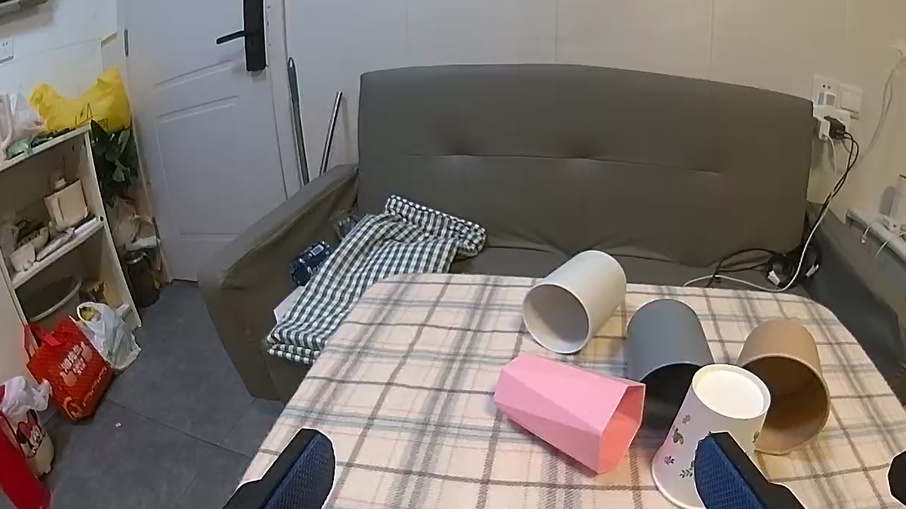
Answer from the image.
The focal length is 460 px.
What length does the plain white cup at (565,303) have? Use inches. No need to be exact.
~4 inches
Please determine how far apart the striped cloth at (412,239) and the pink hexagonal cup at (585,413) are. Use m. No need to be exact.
~0.80 metres
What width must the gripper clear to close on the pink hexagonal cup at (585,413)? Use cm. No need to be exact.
~6 centimetres
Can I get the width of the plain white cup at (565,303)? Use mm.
~66 millimetres
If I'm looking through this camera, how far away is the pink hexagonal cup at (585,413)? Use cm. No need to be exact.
~28 centimetres
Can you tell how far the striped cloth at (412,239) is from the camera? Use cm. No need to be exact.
~100 centimetres
